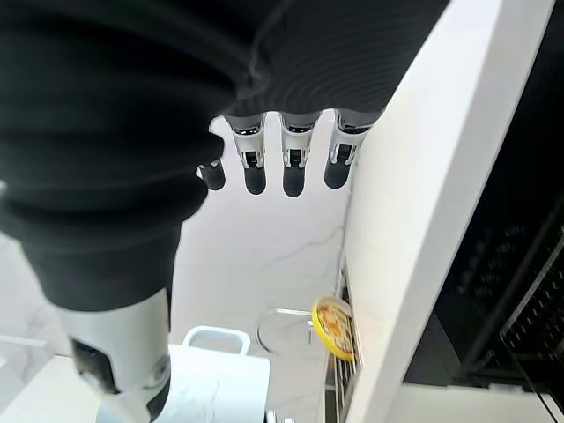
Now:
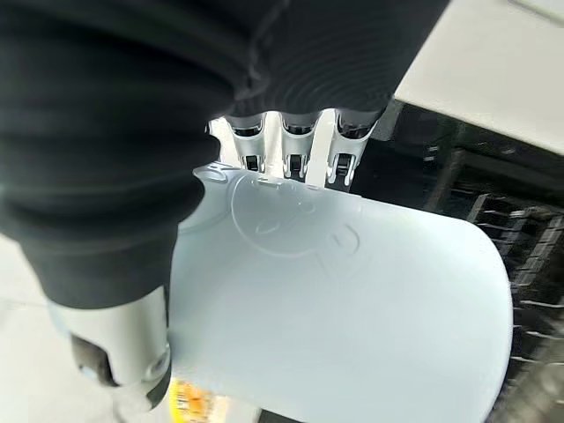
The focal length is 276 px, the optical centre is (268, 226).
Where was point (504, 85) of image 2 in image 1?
out of view
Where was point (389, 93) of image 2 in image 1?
on the gripper
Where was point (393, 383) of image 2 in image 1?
out of view
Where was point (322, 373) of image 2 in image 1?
out of view
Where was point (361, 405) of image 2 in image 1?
out of view
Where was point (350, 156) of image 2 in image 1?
on the gripper
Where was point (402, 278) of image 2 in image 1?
out of view
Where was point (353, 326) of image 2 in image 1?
out of view
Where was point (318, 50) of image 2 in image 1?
on the gripper
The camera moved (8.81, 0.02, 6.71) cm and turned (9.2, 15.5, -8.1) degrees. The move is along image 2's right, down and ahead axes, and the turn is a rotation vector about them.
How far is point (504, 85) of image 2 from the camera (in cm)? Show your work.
Same point in image 1: out of view, so can't triangulate
Depth by eye: about 25.1 cm
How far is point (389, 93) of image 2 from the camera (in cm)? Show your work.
Same point in image 1: it moves with the camera, so can't triangulate
Depth by eye: about 8.0 cm
